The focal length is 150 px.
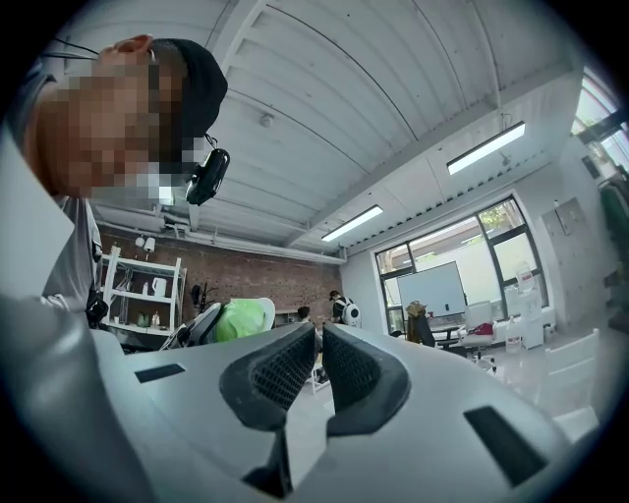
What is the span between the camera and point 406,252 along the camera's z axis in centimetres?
330.7

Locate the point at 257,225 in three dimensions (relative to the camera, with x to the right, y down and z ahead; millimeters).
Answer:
(-1104, -508, 2766)

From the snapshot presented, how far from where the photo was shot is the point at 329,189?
203.3 centimetres

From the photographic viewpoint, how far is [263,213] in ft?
7.989

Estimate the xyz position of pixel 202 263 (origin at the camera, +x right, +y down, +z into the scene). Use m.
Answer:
(-2.045, 0.229, 2.369)

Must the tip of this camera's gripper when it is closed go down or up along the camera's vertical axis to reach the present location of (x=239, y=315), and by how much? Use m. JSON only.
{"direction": "down", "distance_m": 0.057}

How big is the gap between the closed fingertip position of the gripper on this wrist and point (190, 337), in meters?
0.252

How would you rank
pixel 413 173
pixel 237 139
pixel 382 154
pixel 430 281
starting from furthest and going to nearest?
1. pixel 430 281
2. pixel 413 173
3. pixel 382 154
4. pixel 237 139

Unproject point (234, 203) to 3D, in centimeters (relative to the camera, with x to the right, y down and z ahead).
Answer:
(-124.8, -75.2, 211.9)

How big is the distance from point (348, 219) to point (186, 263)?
3.150 meters

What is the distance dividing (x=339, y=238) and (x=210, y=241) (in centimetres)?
279.4

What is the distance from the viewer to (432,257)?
9.209 feet

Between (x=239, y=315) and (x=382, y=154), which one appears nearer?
(x=239, y=315)

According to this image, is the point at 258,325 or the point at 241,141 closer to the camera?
the point at 258,325

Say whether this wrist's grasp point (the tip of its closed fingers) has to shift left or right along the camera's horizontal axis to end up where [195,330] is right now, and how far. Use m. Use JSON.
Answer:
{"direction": "left", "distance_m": 0.205}

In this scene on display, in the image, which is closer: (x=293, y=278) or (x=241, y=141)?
(x=241, y=141)

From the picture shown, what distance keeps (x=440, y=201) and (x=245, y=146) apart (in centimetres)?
340.2

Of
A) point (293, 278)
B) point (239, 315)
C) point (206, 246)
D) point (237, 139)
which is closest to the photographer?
point (239, 315)

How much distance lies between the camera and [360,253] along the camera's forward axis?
13.498ft

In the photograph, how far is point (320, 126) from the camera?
118.3 cm

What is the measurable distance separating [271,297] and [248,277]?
0.642m

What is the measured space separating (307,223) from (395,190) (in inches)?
64.66

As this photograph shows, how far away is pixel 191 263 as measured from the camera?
2.233m

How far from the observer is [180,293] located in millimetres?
1894

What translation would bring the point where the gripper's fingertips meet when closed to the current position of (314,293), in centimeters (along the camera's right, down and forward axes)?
(4.4, 102.2, 360.9)

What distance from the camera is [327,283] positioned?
13.376 ft

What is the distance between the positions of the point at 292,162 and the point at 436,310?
322.9cm
